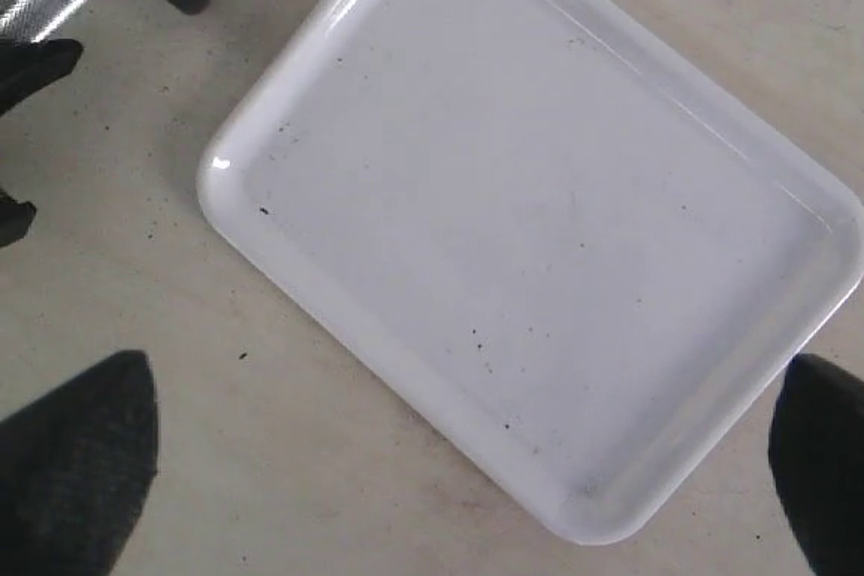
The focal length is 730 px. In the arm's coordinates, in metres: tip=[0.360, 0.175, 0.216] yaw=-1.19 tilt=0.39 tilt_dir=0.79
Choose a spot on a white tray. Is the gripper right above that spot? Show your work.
White tray: at (564, 245)
Going straight down, the gripper lands at: (542, 280)
Offset right in the image ≈ 0.010 m
Offset up in the image ≈ 0.017 m
Image right, in the arm's axes = (cos(yaw), sin(yaw)) = (cos(-1.19), sin(-1.19)) = (0.372, -0.928)
Image up, in the arm's axes = (-sin(yaw), cos(yaw)) = (0.928, 0.372)
Move = offset right × image right + offset up × image up = 0.010 × (0.372, -0.928) + 0.017 × (0.928, 0.372) = (0.019, -0.003) m
Goal = tip + move = (0.360, 0.175) + (0.019, -0.003) = (0.379, 0.172) m
Length of the move = √(0.019² + (-0.003)²) = 0.019 m
Lined up (within 0.02 m)? 0.019 < 0.02, so yes
